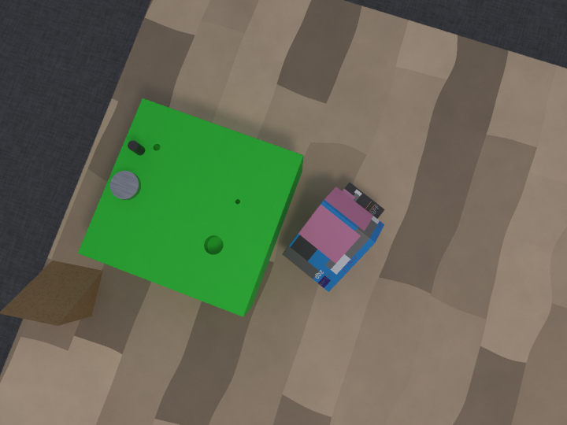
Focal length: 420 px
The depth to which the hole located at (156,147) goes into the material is 0.8 cm.
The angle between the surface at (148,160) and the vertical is 90 degrees.
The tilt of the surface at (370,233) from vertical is 39 degrees.
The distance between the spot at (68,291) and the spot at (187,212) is 16.1 cm.
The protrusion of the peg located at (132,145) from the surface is 1.9 cm.
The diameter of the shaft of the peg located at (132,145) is 1.0 cm.
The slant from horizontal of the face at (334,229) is 38 degrees.
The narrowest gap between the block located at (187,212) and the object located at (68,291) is 2.1 cm.
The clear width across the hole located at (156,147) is 0.7 cm.
